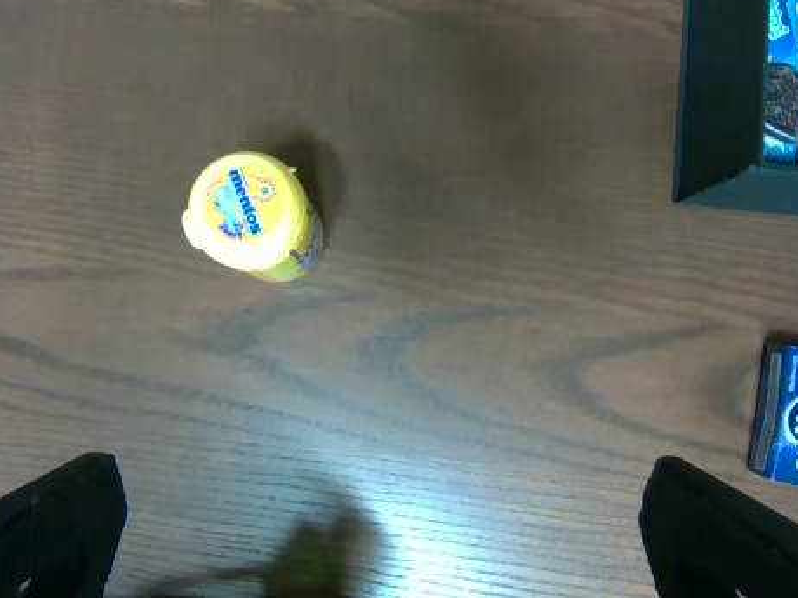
Looking at this frame, should the TCP go left to align with the Oreo packet at (788,14)?
No
Work out how far left or right the small yellow mint tub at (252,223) is from the claw. Use a full sentence.
Measured sideways from the fingers, the position of the small yellow mint tub is 57 millimeters left.
how much up/down does the arm need to go, in the gripper's own frame, to face the Oreo packet at (788,14) straight on
Use a full sentence.
The vertical component of the Oreo packet at (788,14)'s offset from the gripper axis, in the wrist image, is 71 millimeters up.
If the end effector travels 600 millimeters straight along where it's pointed, does it stop short of the Oreo packet at (788,14)?
No
How far away along the pointing direction is the small yellow mint tub from the gripper fingertips? Use a full sentence.
Counting only the direction the gripper points, the small yellow mint tub is ahead of the jaw tips by 176 millimeters.
